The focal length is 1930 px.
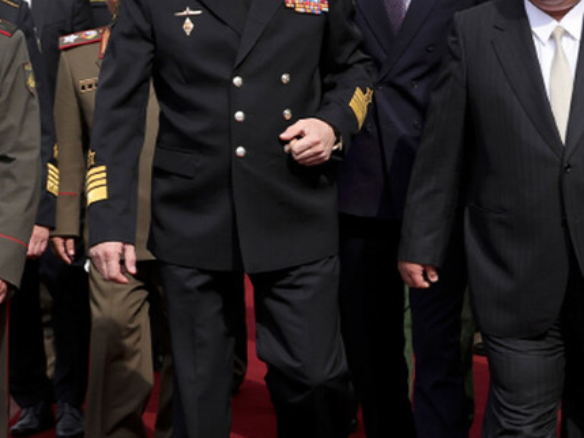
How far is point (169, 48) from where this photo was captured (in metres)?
5.64

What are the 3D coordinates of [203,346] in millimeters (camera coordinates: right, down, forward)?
(-255, 370, 5669)

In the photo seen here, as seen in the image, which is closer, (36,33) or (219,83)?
(219,83)

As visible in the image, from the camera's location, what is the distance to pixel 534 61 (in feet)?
17.9

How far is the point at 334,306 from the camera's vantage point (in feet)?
19.0

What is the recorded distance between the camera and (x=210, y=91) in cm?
563

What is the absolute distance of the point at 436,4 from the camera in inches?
243

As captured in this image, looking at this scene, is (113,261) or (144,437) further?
(144,437)

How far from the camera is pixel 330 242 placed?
576 cm

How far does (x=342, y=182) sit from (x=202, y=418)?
100 centimetres

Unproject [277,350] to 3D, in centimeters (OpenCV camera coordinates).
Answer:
(-4, 39, 576)

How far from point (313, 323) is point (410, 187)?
0.51 meters

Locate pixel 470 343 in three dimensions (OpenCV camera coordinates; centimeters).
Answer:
(69, 48, 747)

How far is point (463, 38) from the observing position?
5.54 m

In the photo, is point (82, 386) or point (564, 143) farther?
point (82, 386)

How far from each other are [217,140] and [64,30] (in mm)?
2895

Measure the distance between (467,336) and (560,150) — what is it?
255 centimetres

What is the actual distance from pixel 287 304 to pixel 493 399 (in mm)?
675

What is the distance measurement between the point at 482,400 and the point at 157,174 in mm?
3066

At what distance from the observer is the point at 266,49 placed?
5645 millimetres

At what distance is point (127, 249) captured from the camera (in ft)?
18.4
